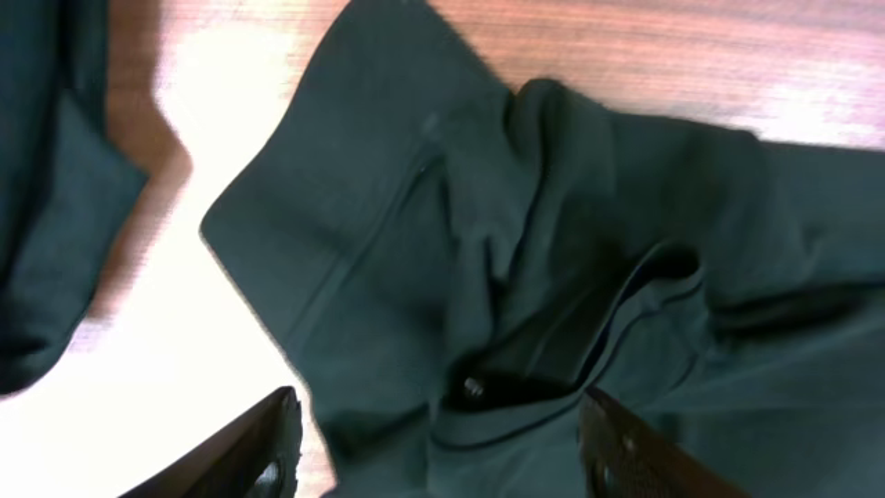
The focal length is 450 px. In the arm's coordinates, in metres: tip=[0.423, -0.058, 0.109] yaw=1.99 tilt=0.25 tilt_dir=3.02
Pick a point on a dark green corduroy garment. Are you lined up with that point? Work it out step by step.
Dark green corduroy garment: at (492, 248)
Going straight down, the gripper lands at: (410, 266)
Offset right in the picture ≈ 0.036 m
Offset up in the picture ≈ 0.008 m
Picture right, in the arm's axes = (cos(yaw), sin(yaw)) = (cos(1.99), sin(1.99)) = (-0.407, 0.913)
Picture up, in the arm's axes = (-sin(yaw), cos(yaw)) = (-0.913, -0.407)
Move = offset right · picture right + offset up · picture up = 0.036 · (-0.407, 0.913) + 0.008 · (-0.913, -0.407) = (-0.022, 0.030) m
Goal = tip + move = (0.423, -0.058) + (-0.022, 0.030) = (0.401, -0.028) m
Length of the move = √((-0.022)² + 0.030²) = 0.037 m
Lined up (within 0.02 m)? 0.037 ≥ 0.02, so no
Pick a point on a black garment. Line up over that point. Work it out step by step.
Black garment: at (69, 181)
Going straight down, the gripper lands at: (410, 266)
Offset right in the picture ≈ -0.118 m
Offset up in the picture ≈ 0.040 m
Picture right, in the arm's axes = (cos(yaw), sin(yaw)) = (cos(1.99), sin(1.99)) = (-0.407, 0.913)
Picture up, in the arm's axes = (-sin(yaw), cos(yaw)) = (-0.913, -0.407)
Move = offset right · picture right + offset up · picture up = -0.118 · (-0.407, 0.913) + 0.040 · (-0.913, -0.407) = (0.012, -0.124) m
Goal = tip + move = (0.423, -0.058) + (0.012, -0.124) = (0.435, -0.182) m
Length of the move = √(0.012² + (-0.124)²) = 0.125 m
Lined up to begin with (within 0.02 m)? 0.125 ≥ 0.02, so no
